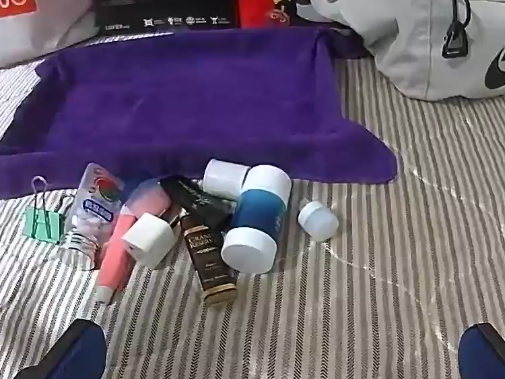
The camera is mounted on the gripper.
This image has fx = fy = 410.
Operator: Is the small white cap at (250, 249) more than 84 mm wide, edge to edge?
1. Yes
2. No
Robot: 2.
Operator: As seen in the photo, which lies farther from the camera: the purple towel at (160, 106) or the green binder clip at (44, 224)?
1. the green binder clip
2. the purple towel
Robot: 2.
Operator: Report the point-to-point distance between the small white cap at (250, 249) and the green binder clip at (44, 224).
1. 182 mm
2. 291 mm
Robot: 1.
